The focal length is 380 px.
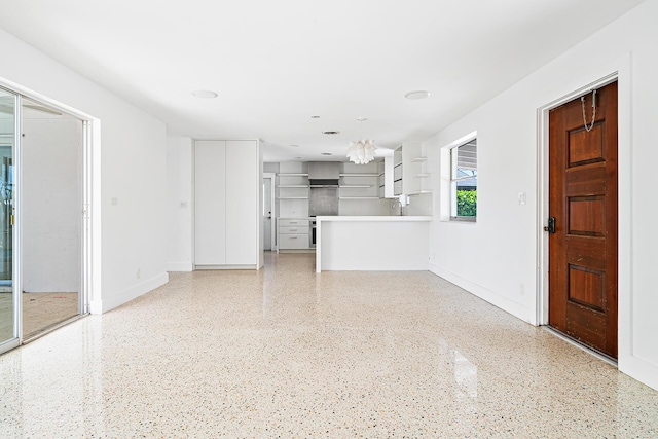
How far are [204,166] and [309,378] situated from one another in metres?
5.41

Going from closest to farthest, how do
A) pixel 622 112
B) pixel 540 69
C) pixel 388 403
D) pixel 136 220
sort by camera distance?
pixel 388 403, pixel 622 112, pixel 540 69, pixel 136 220

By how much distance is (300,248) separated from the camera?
10062mm

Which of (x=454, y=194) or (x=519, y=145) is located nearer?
(x=519, y=145)

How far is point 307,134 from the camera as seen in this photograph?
6375 millimetres

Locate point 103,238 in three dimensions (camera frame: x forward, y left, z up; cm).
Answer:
(402, 240, -20)

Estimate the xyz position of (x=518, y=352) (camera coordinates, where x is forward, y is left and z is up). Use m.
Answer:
(2.80, -1.41, -0.99)

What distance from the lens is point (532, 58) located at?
10.3 feet

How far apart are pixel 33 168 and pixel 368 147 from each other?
14.7 ft

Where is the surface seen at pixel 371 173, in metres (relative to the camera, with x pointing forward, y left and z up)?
(10.19, -1.15, 1.25)

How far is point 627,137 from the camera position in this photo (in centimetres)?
238

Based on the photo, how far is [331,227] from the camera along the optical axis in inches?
271

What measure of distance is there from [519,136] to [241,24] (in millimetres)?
2786

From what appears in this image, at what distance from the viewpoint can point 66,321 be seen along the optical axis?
3.64 metres

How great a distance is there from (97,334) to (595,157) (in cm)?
428

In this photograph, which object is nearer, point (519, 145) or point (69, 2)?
point (69, 2)

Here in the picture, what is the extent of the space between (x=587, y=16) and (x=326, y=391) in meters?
2.90

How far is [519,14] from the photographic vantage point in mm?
2445

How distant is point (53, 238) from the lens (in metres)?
4.83

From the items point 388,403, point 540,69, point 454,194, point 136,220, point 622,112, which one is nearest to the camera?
point 388,403

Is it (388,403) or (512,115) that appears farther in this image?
(512,115)

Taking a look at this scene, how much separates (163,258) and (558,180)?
5063 mm

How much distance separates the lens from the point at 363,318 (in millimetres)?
3723
